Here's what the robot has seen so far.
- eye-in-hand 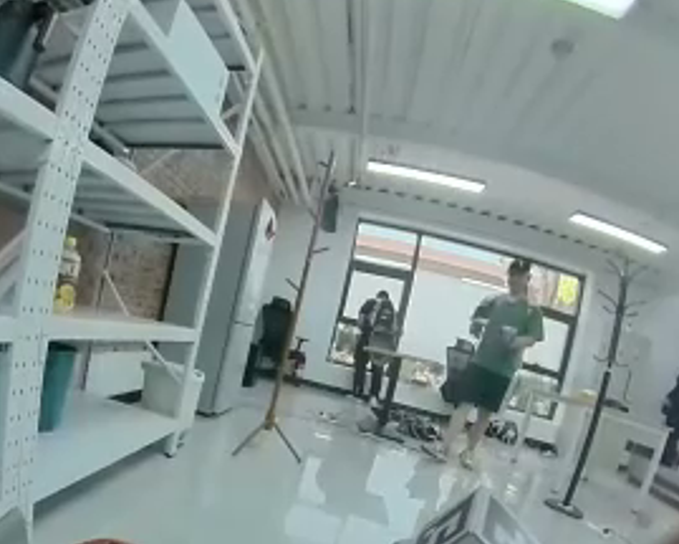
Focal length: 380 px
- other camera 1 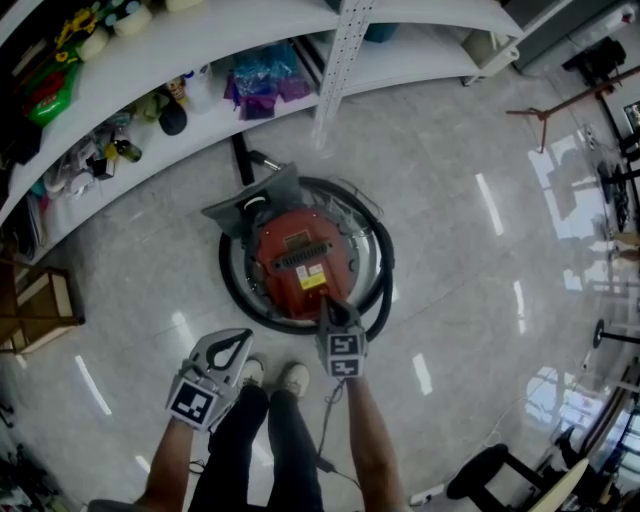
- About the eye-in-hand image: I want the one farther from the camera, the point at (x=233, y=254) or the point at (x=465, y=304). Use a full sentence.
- As for the point at (x=233, y=254) and the point at (x=465, y=304), the farther away is the point at (x=465, y=304).
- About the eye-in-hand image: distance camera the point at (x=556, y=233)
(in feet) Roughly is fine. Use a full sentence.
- The range from the camera to the point at (x=556, y=233) is 19 feet.
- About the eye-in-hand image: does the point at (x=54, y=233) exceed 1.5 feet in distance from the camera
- Yes.
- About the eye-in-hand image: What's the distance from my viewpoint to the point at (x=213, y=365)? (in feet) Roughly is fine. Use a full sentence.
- The camera sees the point at (x=213, y=365) at a depth of 8 feet.
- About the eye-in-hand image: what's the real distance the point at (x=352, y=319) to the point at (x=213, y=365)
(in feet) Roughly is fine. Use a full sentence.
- The distance separating the point at (x=352, y=319) and the point at (x=213, y=365) is roughly 11 feet.
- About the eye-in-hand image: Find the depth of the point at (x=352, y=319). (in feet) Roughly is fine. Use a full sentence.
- The z-distance from the camera to the point at (x=352, y=319) is 18 feet.
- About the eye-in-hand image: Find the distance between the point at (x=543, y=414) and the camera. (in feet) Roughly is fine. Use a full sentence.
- In camera coordinates, the point at (x=543, y=414) has a depth of 18 feet.
